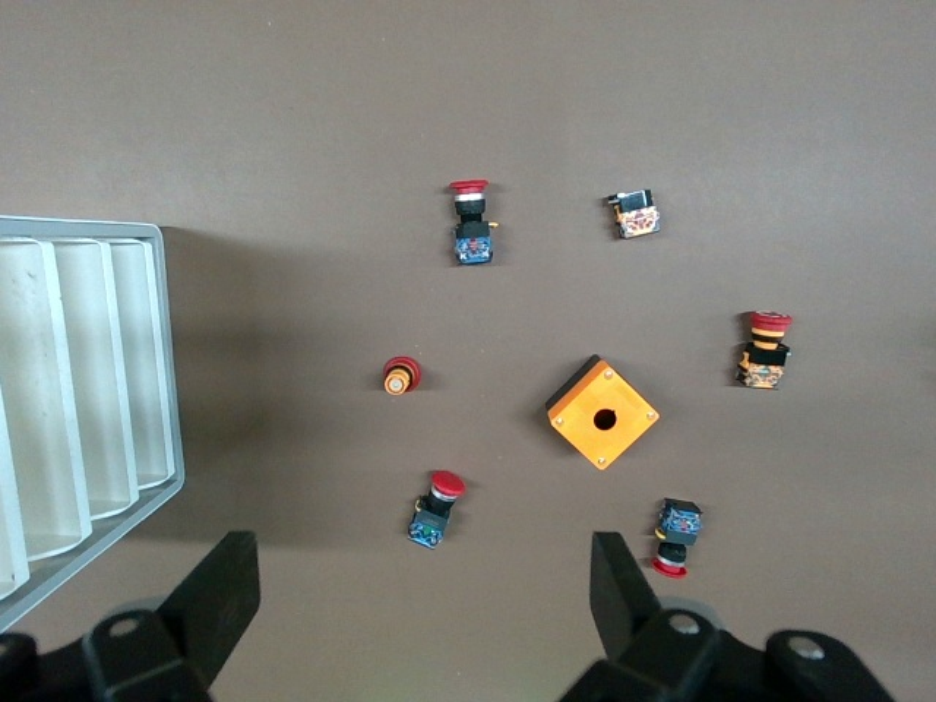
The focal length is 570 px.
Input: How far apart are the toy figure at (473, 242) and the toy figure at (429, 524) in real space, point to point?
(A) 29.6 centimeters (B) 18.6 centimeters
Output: A
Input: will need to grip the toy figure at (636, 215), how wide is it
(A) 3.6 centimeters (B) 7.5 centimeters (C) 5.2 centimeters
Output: A
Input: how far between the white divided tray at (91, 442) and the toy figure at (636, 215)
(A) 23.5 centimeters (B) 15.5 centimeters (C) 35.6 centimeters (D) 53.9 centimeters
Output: D
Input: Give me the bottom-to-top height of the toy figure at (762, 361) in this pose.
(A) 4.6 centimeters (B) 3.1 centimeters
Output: B
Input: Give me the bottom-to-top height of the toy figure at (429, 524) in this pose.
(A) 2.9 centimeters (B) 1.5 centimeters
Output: A
